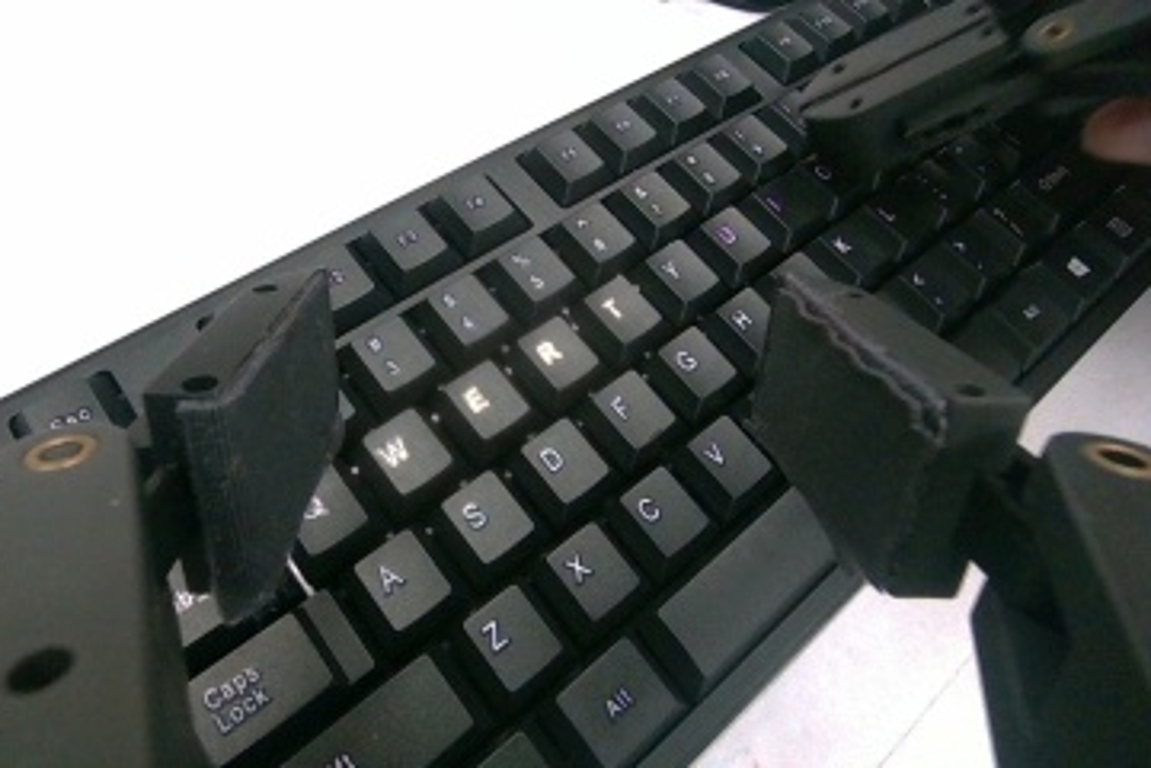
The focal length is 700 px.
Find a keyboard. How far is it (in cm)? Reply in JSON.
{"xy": [564, 580], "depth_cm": 12.5}
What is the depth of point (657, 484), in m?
0.135
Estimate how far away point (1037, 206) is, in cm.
18.5
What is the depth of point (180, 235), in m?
0.171
